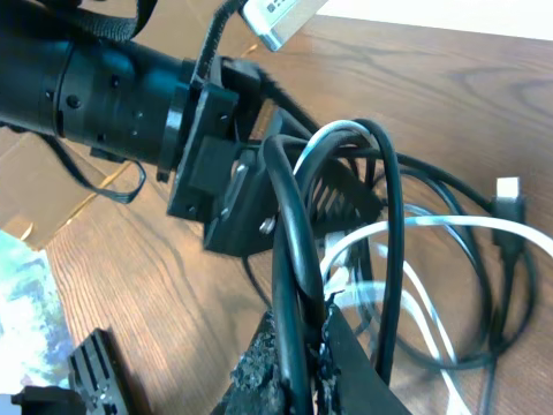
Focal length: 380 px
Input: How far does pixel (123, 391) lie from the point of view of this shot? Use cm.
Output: Around 48 centimetres.
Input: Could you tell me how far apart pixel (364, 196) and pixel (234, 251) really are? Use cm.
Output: It's about 7 centimetres.
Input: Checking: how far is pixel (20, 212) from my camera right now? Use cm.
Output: Maybe 78 centimetres.
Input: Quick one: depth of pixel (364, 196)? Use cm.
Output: 18 centimetres, roughly.
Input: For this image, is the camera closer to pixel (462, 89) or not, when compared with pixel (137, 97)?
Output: No.
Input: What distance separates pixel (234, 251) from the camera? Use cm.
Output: Roughly 16 centimetres from the viewpoint.
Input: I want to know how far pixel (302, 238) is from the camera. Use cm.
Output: Depth: 8 centimetres.
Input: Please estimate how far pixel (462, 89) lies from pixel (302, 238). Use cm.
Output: Approximately 55 centimetres.
